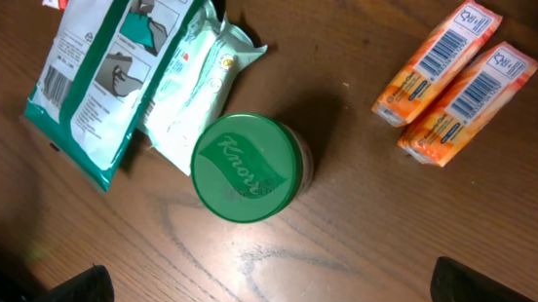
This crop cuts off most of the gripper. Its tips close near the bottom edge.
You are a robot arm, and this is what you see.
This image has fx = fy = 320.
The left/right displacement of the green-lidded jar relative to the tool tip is 1.2 cm to the left.
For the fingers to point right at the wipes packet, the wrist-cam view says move up.
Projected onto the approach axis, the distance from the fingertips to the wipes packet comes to 18.9 cm.
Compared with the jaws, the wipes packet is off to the left.
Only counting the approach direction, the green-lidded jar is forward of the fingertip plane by 9.6 cm.
